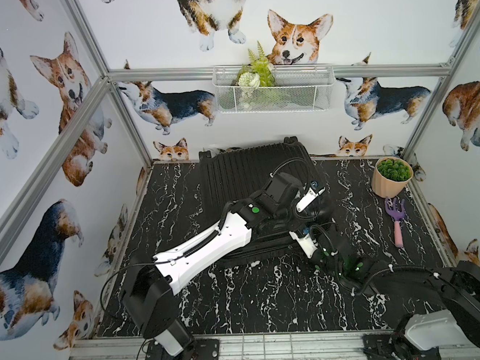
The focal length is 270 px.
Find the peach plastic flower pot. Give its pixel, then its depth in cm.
(391, 173), 103.7 cm
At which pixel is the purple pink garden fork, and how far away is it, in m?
(395, 212), 1.066 m
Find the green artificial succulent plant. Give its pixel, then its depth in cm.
(391, 168), 104.9 cm
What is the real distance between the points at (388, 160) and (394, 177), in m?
0.08
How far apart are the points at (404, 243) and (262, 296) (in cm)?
52.9
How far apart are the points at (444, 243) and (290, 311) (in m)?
0.65
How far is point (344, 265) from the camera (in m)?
0.67
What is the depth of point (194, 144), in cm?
123.7
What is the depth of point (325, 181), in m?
1.17
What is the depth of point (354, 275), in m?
0.64
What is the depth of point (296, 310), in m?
0.83
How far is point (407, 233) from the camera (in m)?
1.00
